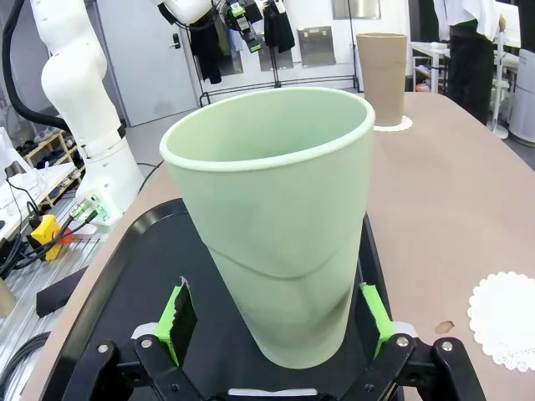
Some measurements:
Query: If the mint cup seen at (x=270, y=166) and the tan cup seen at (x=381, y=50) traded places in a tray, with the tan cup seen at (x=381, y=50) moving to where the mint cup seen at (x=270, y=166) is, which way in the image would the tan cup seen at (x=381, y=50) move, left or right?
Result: left
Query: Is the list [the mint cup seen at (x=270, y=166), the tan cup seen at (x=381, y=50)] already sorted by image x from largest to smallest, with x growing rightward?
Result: no
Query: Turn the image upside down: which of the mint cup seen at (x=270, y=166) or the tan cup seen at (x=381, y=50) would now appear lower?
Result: the tan cup
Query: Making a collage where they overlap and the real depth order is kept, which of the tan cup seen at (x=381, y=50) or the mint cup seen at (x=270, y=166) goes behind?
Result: the tan cup
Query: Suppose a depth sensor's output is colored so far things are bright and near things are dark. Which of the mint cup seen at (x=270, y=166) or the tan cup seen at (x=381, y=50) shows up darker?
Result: the mint cup
